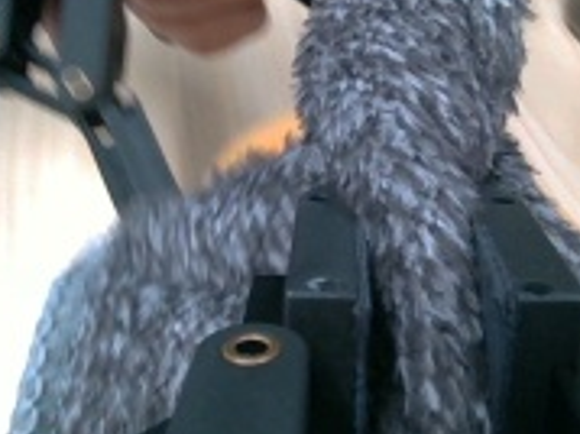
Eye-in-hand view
What distance is the grey fabric at x=409, y=72 from the camera at, in inches? No need to be exact. Number only.
4
What distance is the spot at pixel x=163, y=283 from the camera at, in inches? No need to be exact. Number only.
4
What distance is the spot at pixel x=358, y=82 from the camera at, in inches? No need to be exact. Number only.
4
What distance is the spot at pixel x=11, y=124 from the camera at, in inches? No need to be exact. Number only.
12
